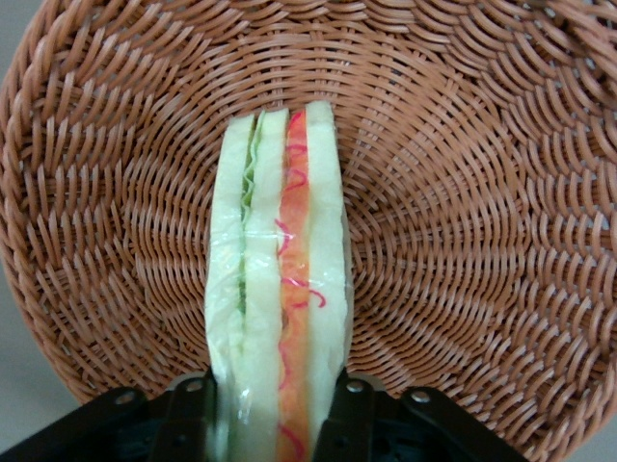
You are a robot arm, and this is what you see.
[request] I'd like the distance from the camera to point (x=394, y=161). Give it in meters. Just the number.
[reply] 0.186
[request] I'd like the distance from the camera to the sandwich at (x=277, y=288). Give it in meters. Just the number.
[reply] 0.131
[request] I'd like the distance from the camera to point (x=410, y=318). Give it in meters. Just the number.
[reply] 0.208
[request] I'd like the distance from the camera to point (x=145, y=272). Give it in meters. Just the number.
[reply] 0.221
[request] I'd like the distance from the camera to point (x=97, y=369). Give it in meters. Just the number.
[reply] 0.208
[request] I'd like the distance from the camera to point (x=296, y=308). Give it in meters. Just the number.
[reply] 0.129
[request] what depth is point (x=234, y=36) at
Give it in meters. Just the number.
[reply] 0.173
